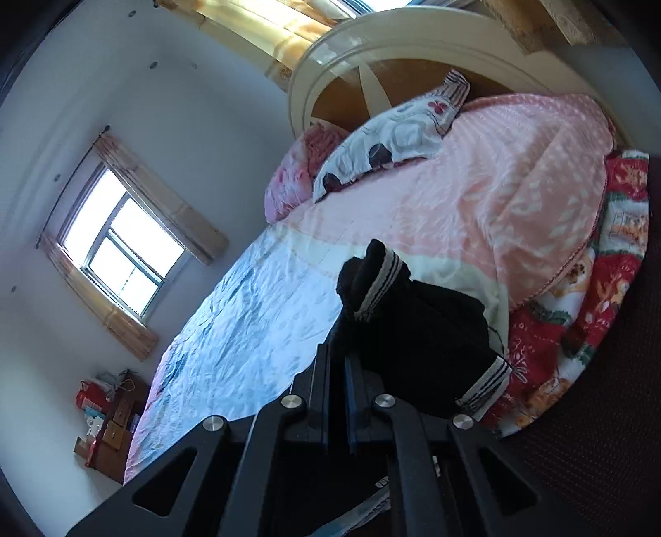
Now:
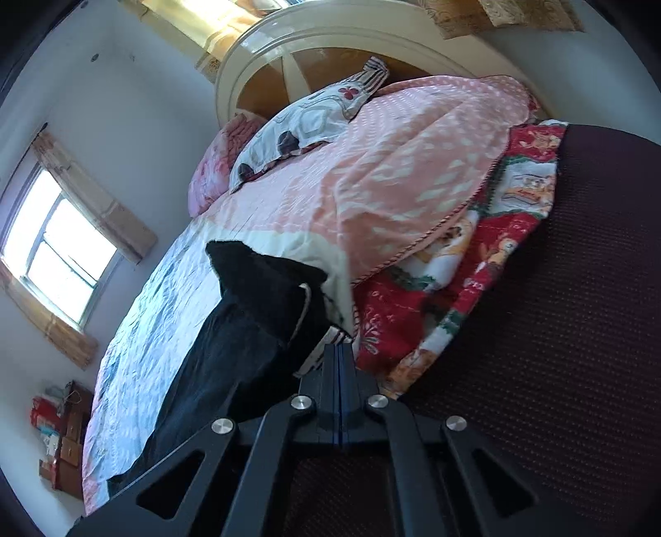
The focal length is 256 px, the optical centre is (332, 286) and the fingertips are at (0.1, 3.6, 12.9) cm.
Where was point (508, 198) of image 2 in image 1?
[613, 236]
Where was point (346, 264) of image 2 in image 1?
[507, 298]
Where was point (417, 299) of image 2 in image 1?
[558, 333]
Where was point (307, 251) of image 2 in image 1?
[463, 281]
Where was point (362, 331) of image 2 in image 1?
[513, 360]
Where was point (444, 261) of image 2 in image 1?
[574, 297]
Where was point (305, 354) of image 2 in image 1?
[471, 382]
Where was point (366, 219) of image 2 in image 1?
[516, 254]
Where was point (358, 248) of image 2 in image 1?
[512, 283]
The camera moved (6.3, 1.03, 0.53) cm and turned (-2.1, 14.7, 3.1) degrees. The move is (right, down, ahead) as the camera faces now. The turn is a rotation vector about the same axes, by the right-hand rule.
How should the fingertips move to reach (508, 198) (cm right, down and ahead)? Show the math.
Match in image 1: (613, 236)
Lens distortion: too large to triangulate
Depth by eye ≈ 15.7 cm
Right of the camera ≈ 13.8 cm
Down from the camera ≈ -6.9 cm
From the fingertips = (right, down, depth) − fingertips = (13.8, -6.9, 15.7) − (0.1, 3.6, 12.9) = (13.7, -10.5, 2.8) cm
Between the fingers? no
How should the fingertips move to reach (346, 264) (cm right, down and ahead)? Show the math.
Match in image 1: (507, 298)
Lens distortion: too large to triangulate
Depth by eye ≈ 15.1 cm
Right of the camera = (x − centre x) × depth / focal length = (346 − 332) × 15.1 / 256 = 0.8 cm
Down from the camera = (y − centre y) × depth / focal length = (264 − 286) × 15.1 / 256 = -1.3 cm
From the fingertips = (right, down, depth) − fingertips = (0.8, -1.3, 15.1) − (0.1, 3.6, 12.9) = (0.7, -4.9, 2.2) cm
Between the fingers? no
